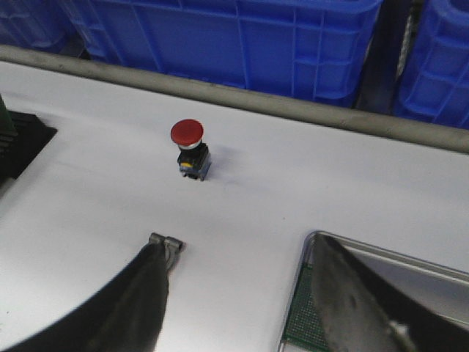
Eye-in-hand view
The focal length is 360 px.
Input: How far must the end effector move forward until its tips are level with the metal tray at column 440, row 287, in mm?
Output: 195 mm
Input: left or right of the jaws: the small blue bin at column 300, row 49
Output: Right
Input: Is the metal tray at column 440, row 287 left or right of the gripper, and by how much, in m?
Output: Right by 0.199 m
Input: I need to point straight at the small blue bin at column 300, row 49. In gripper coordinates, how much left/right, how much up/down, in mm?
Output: Right by 72 mm; up by 52 mm
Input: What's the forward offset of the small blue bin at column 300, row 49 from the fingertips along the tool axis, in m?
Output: 0.332 m
